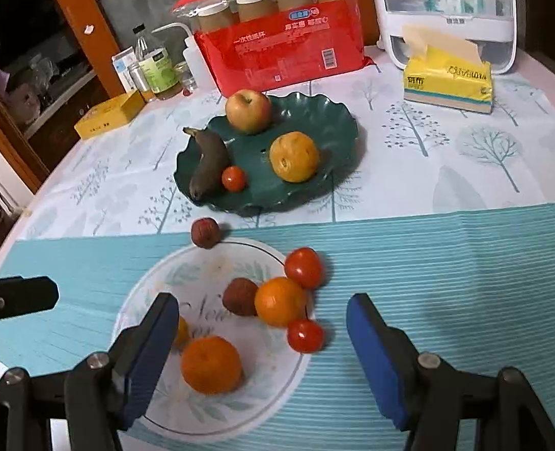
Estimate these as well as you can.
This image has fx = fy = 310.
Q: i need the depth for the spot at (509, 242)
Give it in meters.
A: About 0.231 m.
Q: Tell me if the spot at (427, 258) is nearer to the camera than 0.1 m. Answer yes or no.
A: No.
